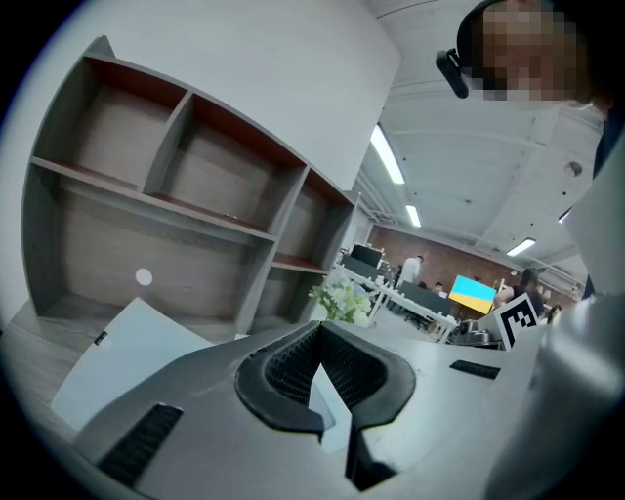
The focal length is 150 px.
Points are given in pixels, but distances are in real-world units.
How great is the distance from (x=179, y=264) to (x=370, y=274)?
2552 millimetres

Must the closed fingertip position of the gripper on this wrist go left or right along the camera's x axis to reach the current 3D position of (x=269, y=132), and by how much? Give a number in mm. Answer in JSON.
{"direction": "left", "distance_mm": 108}

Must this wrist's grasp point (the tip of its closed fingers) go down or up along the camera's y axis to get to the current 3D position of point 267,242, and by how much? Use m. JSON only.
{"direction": "up", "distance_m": 0.069}

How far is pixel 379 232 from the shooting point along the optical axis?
4.73m

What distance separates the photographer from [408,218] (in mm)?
3753

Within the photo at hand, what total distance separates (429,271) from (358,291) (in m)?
4.65

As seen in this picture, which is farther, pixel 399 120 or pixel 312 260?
pixel 399 120

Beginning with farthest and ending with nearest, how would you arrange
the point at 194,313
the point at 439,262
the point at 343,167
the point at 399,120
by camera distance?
the point at 439,262, the point at 399,120, the point at 343,167, the point at 194,313

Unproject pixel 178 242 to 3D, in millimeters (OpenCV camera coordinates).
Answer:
(-363, -15, 309)

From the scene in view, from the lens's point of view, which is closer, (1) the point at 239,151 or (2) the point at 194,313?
(1) the point at 239,151

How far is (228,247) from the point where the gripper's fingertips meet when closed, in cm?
40.4

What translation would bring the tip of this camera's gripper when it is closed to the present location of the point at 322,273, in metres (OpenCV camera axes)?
(0.022, 0.047, 0.462)

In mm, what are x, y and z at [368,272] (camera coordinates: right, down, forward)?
(938, 433, 2483)

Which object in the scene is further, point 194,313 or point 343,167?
point 343,167

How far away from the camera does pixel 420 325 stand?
302.3 centimetres

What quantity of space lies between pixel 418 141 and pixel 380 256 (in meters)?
1.91

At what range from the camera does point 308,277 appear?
2.030ft

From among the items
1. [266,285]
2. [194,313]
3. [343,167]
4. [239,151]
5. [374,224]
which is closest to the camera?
[239,151]

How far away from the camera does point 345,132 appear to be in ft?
1.80

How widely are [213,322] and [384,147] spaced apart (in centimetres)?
218.9

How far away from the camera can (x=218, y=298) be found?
42.6 cm

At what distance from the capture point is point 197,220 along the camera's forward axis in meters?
0.32

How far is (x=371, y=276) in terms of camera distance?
2438mm

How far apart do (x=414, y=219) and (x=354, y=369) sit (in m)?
4.34

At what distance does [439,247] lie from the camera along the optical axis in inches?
142.94

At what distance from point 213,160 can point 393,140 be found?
8.114 ft

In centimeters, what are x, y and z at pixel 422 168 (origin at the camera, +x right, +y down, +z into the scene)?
(180.9, -135.0, 199.2)
